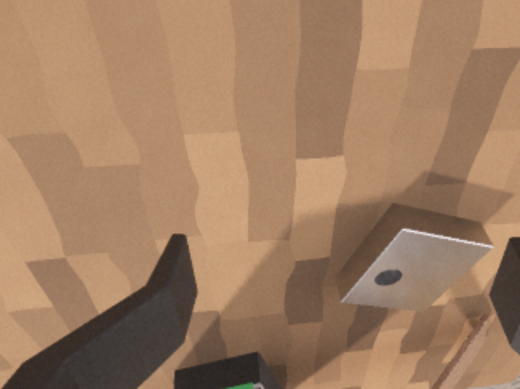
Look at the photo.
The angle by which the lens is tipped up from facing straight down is 45 degrees.
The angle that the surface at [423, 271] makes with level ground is 0 degrees.
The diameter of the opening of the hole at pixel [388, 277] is 15mm.
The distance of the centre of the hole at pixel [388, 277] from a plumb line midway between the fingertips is 111mm.
